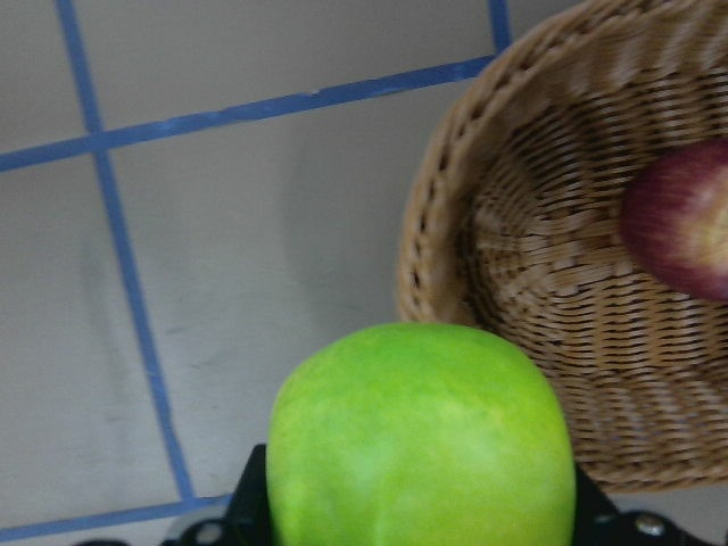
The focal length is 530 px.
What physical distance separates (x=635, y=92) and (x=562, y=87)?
0.048 meters

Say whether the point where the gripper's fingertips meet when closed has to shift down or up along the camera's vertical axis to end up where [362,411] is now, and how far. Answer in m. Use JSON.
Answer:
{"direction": "up", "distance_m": 0.021}

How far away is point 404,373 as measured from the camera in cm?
14.6

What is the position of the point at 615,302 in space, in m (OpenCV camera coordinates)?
(0.144, 0.017, 0.305)

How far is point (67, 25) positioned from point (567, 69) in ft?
0.884

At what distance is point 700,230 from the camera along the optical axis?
23.3 centimetres

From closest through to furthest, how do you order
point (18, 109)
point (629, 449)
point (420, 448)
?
point (420, 448) → point (629, 449) → point (18, 109)

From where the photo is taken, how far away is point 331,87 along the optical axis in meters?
0.298

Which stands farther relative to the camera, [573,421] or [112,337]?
[112,337]

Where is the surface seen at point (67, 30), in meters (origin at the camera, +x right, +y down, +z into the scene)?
(-0.167, -0.136, 0.294)

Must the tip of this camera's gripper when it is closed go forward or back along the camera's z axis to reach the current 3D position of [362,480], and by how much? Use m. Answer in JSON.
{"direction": "back", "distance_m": 0.026}

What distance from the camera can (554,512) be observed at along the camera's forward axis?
128 millimetres

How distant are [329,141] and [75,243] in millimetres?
163

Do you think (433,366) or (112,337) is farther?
(112,337)

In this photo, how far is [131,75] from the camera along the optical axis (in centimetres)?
29.8

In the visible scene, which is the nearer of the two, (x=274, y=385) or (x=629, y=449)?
(x=629, y=449)

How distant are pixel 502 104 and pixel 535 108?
0.194 ft

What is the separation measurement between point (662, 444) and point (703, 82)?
0.197 meters

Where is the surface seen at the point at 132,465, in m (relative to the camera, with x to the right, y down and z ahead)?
(-0.151, 0.125, 0.342)

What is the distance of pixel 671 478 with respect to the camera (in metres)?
0.264

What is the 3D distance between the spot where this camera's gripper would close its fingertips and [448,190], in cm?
12.8

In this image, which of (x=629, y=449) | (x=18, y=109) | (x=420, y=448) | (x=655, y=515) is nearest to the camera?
(x=655, y=515)

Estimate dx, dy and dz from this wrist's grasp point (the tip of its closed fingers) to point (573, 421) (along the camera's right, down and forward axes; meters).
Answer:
(0.102, 0.024, 0.130)

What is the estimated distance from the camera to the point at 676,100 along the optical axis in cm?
29.0

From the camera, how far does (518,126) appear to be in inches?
11.44

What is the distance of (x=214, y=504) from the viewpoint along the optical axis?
0.346m

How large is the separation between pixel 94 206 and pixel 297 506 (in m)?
0.246
